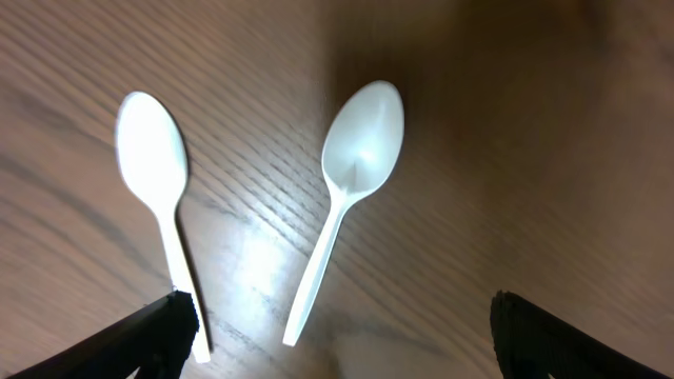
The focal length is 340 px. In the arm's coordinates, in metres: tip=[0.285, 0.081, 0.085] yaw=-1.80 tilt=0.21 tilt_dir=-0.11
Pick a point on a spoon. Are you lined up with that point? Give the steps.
Spoon: pixel (363, 141)
Spot straight below the gripper: (343, 208)
Offset right in the picture ≈ 0.011 m
Offset up in the picture ≈ 0.037 m
Picture right, in the arm's axes = (cos(yaw), sin(yaw)) = (cos(-1.80), sin(-1.80)) = (-0.227, -0.974)
Picture up, in the arm's axes = (-sin(yaw), cos(yaw)) = (0.974, -0.227)
Move = offset right × picture right + offset up × picture up = 0.011 × (-0.227, -0.974) + 0.037 × (0.974, -0.227) = (0.034, -0.019) m
Goal = tip + move = (0.285, 0.081) + (0.034, -0.019) = (0.319, 0.062) m
Distance to move = √(0.034² + (-0.019)²) = 0.039 m
Lined up (within 0.02 m)? 0.039 ≥ 0.02, so no
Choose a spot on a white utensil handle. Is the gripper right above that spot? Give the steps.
White utensil handle: pixel (312, 278)
Spot straight below the gripper: (343, 208)
Offset right in the picture ≈ -0.017 m
Offset up in the picture ≈ -0.045 m
Picture right, in the arm's axes = (cos(yaw), sin(yaw)) = (cos(-1.80), sin(-1.80)) = (-0.227, -0.974)
Picture up, in the arm's axes = (-sin(yaw), cos(yaw)) = (0.974, -0.227)
Move = offset right × picture right + offset up × picture up = -0.017 × (-0.227, -0.974) + (-0.045) × (0.974, -0.227) = (-0.040, 0.027) m
Goal = tip + move = (0.285, 0.081) + (-0.040, 0.027) = (0.245, 0.108) m
Distance to move = √((-0.040)² + 0.027²) = 0.048 m
Lined up (within 0.02 m)? 0.048 ≥ 0.02, so no
